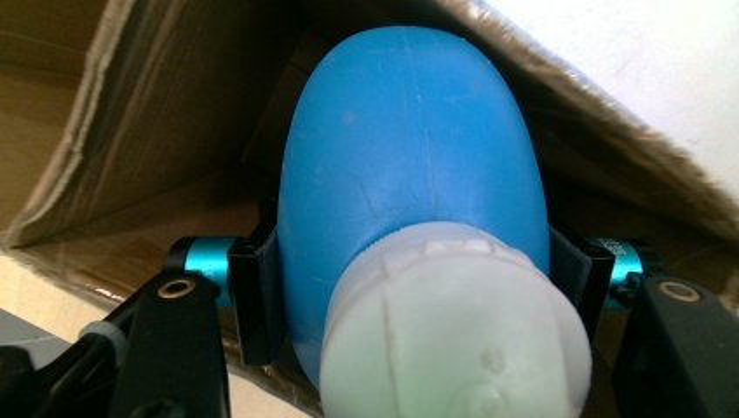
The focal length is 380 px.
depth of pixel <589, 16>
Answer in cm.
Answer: 22.1 cm
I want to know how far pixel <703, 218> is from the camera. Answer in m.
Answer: 0.097 m
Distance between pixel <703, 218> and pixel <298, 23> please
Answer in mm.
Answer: 192 mm
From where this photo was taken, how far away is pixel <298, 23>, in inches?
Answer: 7.9 in
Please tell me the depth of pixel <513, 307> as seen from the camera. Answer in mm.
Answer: 55 mm
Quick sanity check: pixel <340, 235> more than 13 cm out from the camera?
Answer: nope
